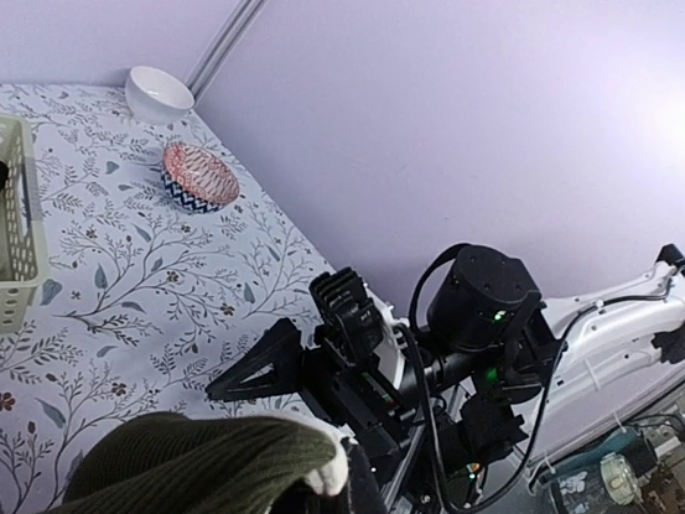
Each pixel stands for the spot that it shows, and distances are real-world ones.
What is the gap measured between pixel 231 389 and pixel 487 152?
523 mm

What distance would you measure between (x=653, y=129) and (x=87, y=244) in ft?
2.546

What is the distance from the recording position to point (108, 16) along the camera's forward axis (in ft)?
1.626

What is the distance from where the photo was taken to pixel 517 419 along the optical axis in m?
0.448

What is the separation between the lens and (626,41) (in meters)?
0.486

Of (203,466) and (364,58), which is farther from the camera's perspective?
(364,58)

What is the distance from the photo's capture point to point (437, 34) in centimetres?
60.3

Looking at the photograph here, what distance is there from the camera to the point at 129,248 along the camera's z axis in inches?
17.20

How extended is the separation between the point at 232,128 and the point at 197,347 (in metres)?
0.517

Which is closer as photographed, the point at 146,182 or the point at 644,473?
the point at 146,182

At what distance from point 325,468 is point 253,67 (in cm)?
80.0

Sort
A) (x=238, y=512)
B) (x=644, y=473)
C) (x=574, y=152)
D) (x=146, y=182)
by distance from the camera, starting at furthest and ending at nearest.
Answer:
(x=644, y=473) → (x=574, y=152) → (x=146, y=182) → (x=238, y=512)

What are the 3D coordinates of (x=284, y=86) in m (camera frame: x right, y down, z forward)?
(-0.106, -0.314, 0.728)

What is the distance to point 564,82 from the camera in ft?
1.790

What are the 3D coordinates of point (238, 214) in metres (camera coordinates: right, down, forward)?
(-0.158, -0.064, 0.627)

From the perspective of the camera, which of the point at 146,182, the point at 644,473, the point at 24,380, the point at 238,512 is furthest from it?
the point at 644,473

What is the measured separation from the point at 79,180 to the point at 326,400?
1.285 feet

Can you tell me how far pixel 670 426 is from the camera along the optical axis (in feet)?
1.869

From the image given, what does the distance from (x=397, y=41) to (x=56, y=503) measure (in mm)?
736

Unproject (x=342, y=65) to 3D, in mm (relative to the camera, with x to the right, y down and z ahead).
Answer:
(2, -330, 678)

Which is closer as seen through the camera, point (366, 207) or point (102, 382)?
point (102, 382)

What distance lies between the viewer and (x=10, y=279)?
0.980ft

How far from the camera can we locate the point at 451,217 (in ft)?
2.189
